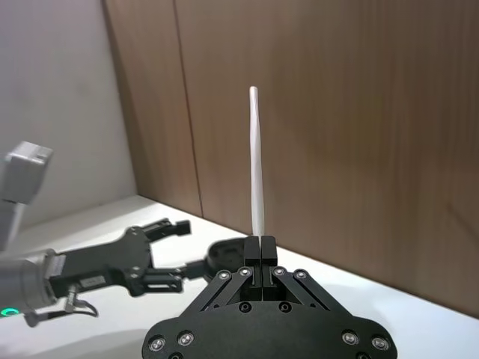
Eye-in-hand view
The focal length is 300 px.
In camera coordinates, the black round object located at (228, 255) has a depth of 0.346 m.
